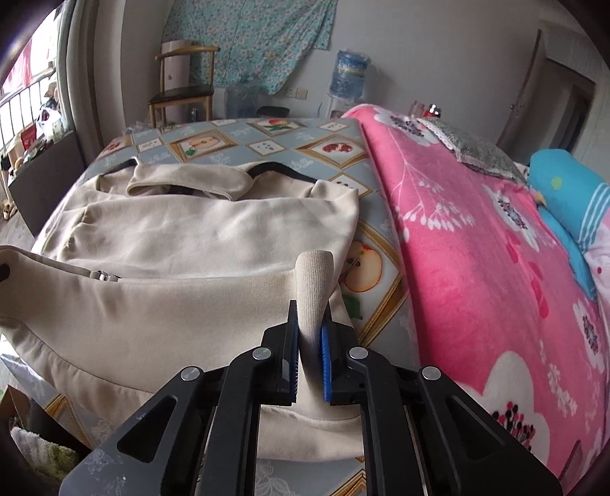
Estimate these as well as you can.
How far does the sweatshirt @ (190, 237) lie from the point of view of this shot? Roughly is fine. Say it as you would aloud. Ten inches.
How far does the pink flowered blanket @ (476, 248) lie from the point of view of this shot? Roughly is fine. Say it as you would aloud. Eleven inches.
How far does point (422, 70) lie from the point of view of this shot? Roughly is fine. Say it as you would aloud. Fifty-four inches.
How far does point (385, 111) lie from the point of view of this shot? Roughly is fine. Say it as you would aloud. Twenty-six inches.
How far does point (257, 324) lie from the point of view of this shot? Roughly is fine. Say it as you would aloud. Seven inches.
